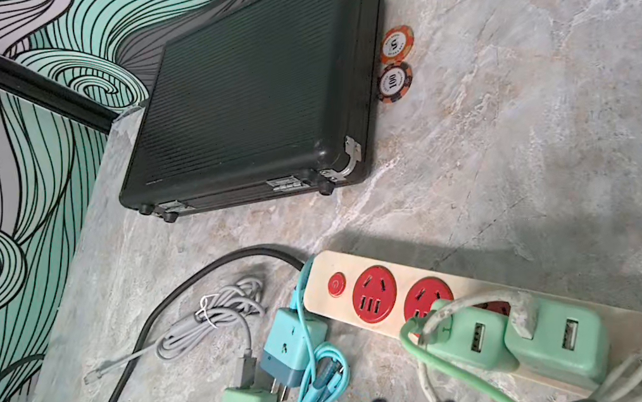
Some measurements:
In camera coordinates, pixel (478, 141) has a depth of 0.319 metres.
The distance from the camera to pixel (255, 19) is 0.462 metres.
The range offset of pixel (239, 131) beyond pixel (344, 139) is 0.063 metres.
